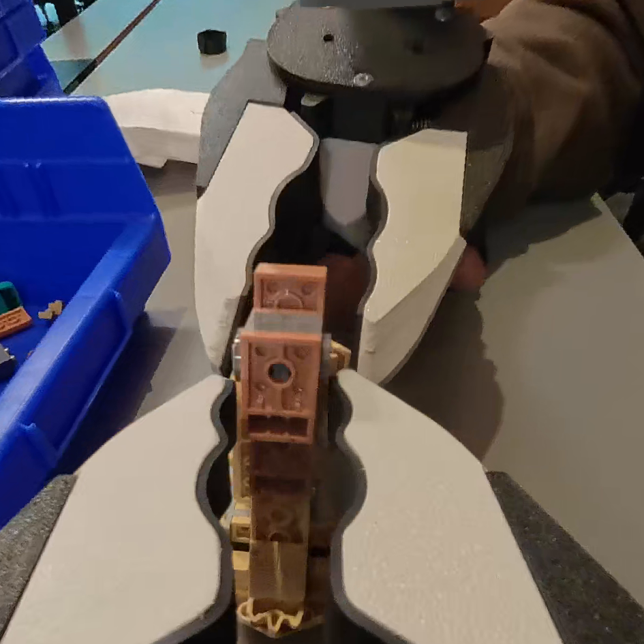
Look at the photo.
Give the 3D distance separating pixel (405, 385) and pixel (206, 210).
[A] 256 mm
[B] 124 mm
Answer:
[B]
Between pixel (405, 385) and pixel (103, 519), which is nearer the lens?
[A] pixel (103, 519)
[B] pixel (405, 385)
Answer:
[A]
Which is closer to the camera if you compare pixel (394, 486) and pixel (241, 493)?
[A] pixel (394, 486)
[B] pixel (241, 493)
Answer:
[A]
